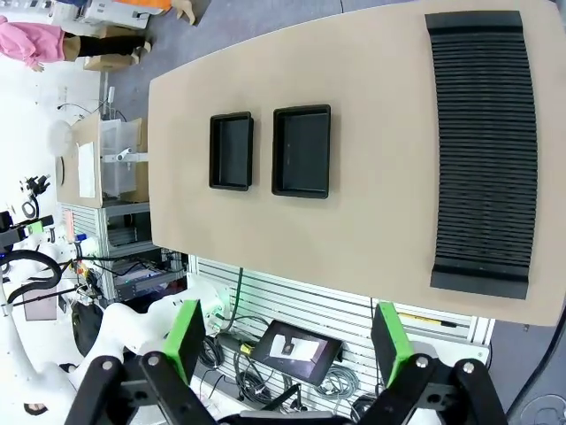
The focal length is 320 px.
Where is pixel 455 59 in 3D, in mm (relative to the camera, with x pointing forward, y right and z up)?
(440, 300, 278)

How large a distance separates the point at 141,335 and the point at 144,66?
8.482ft

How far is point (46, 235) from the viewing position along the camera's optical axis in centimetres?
217.0

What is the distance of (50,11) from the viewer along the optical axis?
1.976 m

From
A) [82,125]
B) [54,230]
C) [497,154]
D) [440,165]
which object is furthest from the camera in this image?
[54,230]

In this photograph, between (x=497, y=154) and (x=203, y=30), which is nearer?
(x=497, y=154)

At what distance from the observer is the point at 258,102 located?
2.381 feet

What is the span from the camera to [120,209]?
188.2 cm

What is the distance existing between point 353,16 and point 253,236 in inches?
22.37

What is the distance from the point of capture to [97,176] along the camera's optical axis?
166.8 cm

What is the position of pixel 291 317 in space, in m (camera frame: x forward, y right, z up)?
(0.931, 0.029, -0.294)

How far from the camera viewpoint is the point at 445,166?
1.599ft

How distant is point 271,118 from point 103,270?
1.658 meters

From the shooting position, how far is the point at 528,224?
0.409 metres

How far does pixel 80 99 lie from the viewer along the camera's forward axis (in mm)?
2817

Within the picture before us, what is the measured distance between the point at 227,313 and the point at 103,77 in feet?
10.841

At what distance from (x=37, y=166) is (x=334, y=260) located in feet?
10.949

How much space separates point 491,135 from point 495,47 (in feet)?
0.516

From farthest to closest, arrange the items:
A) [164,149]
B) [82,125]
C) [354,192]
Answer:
[82,125] > [164,149] > [354,192]

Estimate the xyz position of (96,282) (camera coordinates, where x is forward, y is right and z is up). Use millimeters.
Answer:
(1875, -1262, -419)

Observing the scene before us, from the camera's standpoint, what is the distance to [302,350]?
0.848 meters

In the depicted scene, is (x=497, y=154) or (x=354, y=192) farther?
(x=354, y=192)

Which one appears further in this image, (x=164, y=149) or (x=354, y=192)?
(x=164, y=149)
